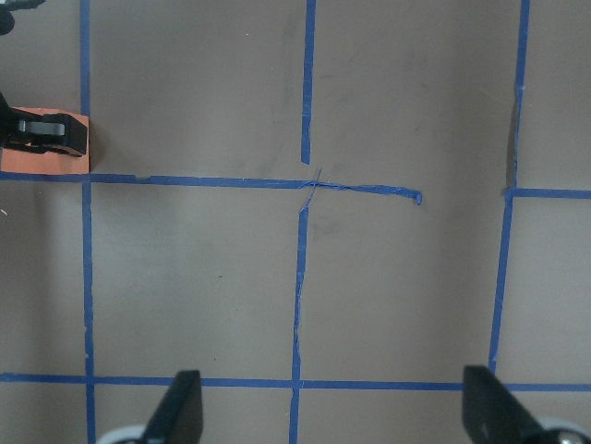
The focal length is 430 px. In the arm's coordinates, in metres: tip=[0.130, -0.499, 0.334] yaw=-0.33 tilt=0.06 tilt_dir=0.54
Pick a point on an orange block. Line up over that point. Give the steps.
Orange block: at (50, 162)
Where the gripper would land: (299, 256)
Offset right in the image ≈ -0.261 m
Offset up in the image ≈ 0.109 m
Image right, in the arm's axes = (cos(yaw), sin(yaw)) = (cos(-0.33), sin(-0.33)) = (0.946, -0.324)
Image up, in the arm's axes = (-sin(yaw), cos(yaw)) = (0.324, 0.946)
Move = offset right · image right + offset up · image up = -0.261 · (0.946, -0.324) + 0.109 · (0.324, 0.946) = (-0.212, 0.188) m
Target = tip + move = (0.130, -0.499) + (-0.212, 0.188) = (-0.082, -0.311) m
Distance to move = √((-0.212)² + 0.188²) = 0.283 m
Already lined up (within 0.02 m)? 0.283 ≥ 0.02, so no
